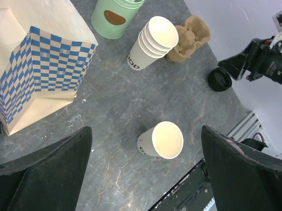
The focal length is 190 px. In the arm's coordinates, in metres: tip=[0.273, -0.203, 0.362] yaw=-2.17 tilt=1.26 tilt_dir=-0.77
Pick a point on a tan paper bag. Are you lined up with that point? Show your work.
Tan paper bag: pixel (24, 61)
Spot straight below the gripper: (77, 158)
Offset right in the picture: about -0.108 m
Offset up in the picture: about 0.100 m
Picture right, in the arm's axes = (cos(yaw), sin(yaw)) = (cos(-2.17), sin(-2.17)) = (-0.564, -0.826)
Picture up, in the arm's axes = (-sin(yaw), cos(yaw)) = (0.826, -0.564)
Move = offset right * picture right + offset up * picture up = -0.108 * (-0.564, -0.826) + 0.100 * (0.826, -0.564) = (0.144, 0.033) m
New position = tip + move = (0.273, -0.203) + (0.144, 0.033) = (0.417, -0.170) m
Distance to move = sqrt(0.144^2 + 0.033^2) = 0.148 m
Lined up (within 0.02 m)? 0.148 >= 0.02, so no
